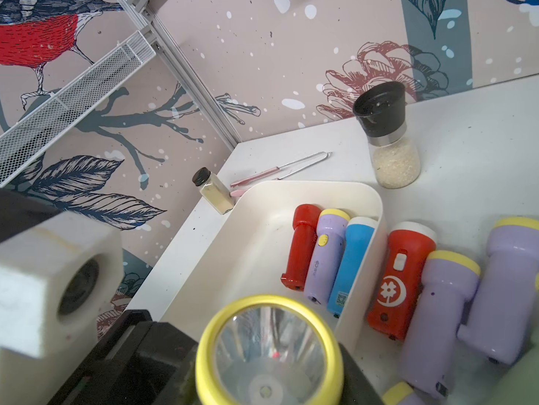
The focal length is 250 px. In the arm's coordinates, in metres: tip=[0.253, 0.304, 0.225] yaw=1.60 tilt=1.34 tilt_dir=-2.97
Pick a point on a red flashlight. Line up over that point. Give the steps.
Red flashlight: pixel (413, 238)
Going straight down, the gripper lands at: (268, 356)
Gap right in the image ≈ 0.085 m
Gap up in the image ≈ 0.152 m
Image right, in the arm's axes = (cos(yaw), sin(yaw)) = (cos(1.60), sin(1.60)) = (-0.029, 1.000)
Image up, in the arm's axes = (-sin(yaw), cos(yaw)) = (-1.000, -0.029)
Move = gap right * image right + gap up * image up = 0.085 * (-0.029, 1.000) + 0.152 * (-1.000, -0.029) = (-0.154, 0.081) m
New position = tip + move = (0.253, 0.304) + (-0.154, 0.081) = (0.099, 0.385) m
Distance to move = sqrt((-0.154)^2 + 0.081^2) = 0.174 m
Lined up to begin with (within 0.02 m)? 0.174 >= 0.02, so no
